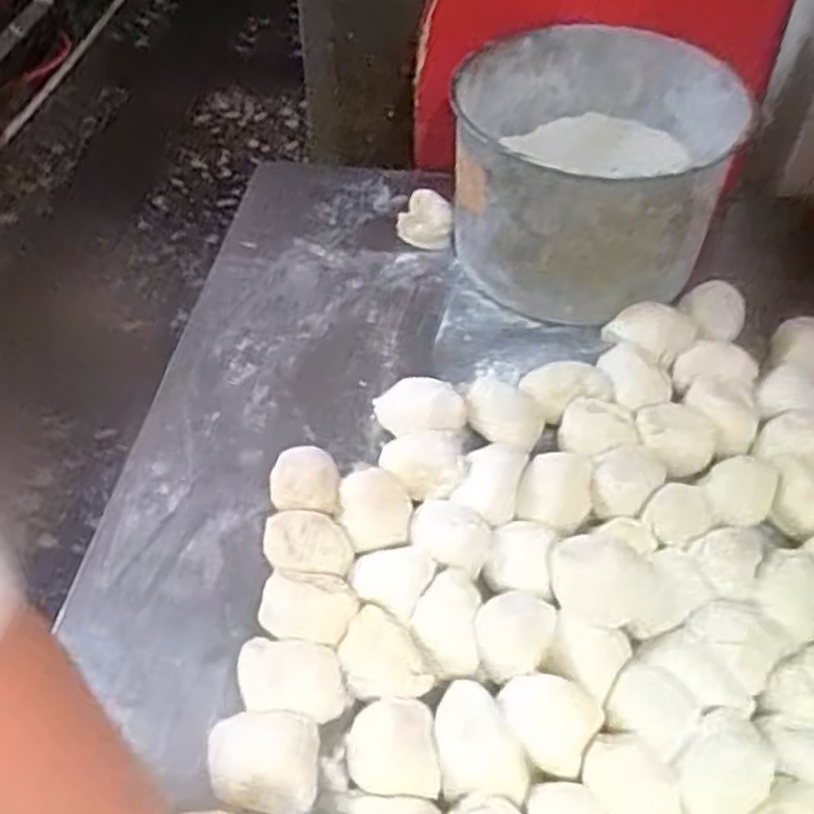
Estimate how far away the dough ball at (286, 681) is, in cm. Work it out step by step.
Opposite edges: (237, 684), (345, 685)
Actual size ≈ 5.8 cm
Apparent size = √((345 - 237)² + (685 - 684)²) = 108 px
Focal length ≈ 850 px
Distance = focal length · actual size / apparent size = 850 · 5.8 / 108 = 45.6 cm
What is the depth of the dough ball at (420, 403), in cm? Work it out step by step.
Opposite edges: (373, 409), (465, 402)
Actual size ≈ 6.3 cm
Apparent size = √((465 - 373)² + (409 - 402)²) = 92 px
Distance = focal length · actual size / apparent size = 850 · 6.3 / 92 = 58.2 cm
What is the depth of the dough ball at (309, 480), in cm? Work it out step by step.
Opposite edges: (268, 480), (340, 480)
Actual size ≈ 4.5 cm
Apparent size = 340 - 268 = 72 px
Distance = focal length · actual size / apparent size = 850 · 4.5 / 72 = 53.1 cm
